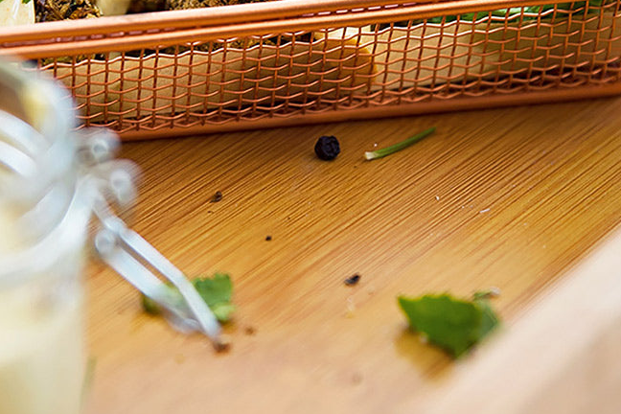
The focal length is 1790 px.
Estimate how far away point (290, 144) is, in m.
0.393
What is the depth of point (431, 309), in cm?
35.0
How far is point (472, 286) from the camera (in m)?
0.361
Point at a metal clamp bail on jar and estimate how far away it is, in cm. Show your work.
Position in the image: (133, 243)
Opposite edges: (79, 130), (217, 349)
Apparent size = √((217 − 79)² + (349 − 130)²) = 259 px
True size ≈ 4.7 cm
Distance from the camera = focal length × true size ÷ apparent size = 1790 × 4.7 ÷ 259 = 32.5 cm
